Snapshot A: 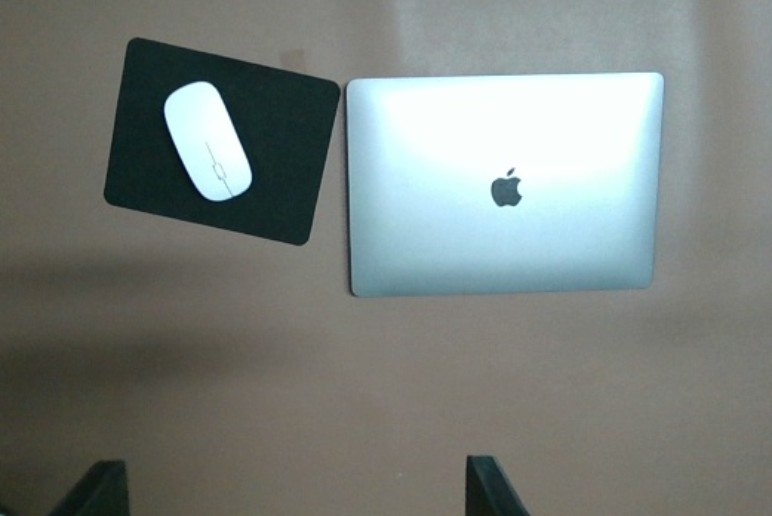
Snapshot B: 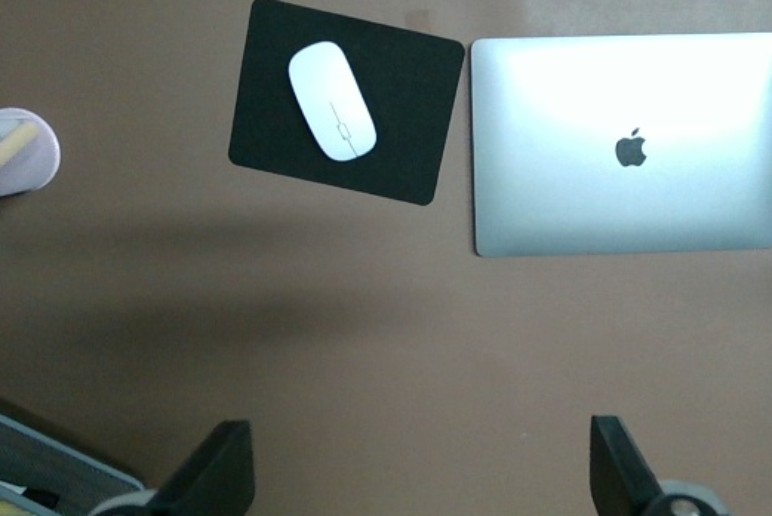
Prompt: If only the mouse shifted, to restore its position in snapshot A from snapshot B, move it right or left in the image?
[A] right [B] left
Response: B

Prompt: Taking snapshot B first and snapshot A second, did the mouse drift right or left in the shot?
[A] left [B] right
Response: A

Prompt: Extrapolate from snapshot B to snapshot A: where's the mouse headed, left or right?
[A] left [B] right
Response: A

